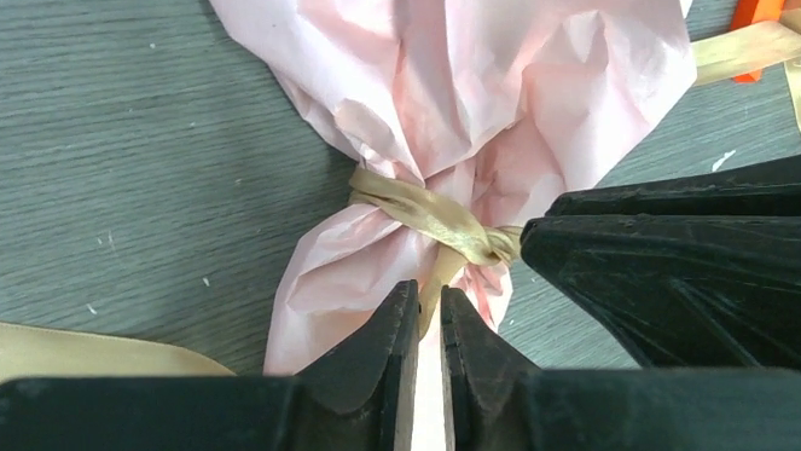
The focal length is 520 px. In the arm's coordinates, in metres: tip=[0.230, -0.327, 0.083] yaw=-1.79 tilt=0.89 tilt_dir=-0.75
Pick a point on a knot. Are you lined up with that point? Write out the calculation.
Knot: pixel (472, 243)
Going straight down, the gripper lands at: (396, 284)
Offset right in the picture ≈ 0.022 m
Offset up in the picture ≈ 0.013 m
Picture right, in the arm's axes = (cos(yaw), sin(yaw)) = (cos(-1.79), sin(-1.79)) = (-0.217, -0.976)
Picture up, in the arm's axes = (-sin(yaw), cos(yaw)) = (0.976, -0.217)
Move = offset right × picture right + offset up × picture up = 0.022 × (-0.217, -0.976) + 0.013 × (0.976, -0.217) = (0.008, -0.024) m
New position = tip + move = (0.230, -0.327) + (0.008, -0.024) = (0.238, -0.351) m
Distance to move = √(0.008² + (-0.024)²) = 0.025 m
Lined up (within 0.02 m)? 0.025 ≥ 0.02, so no
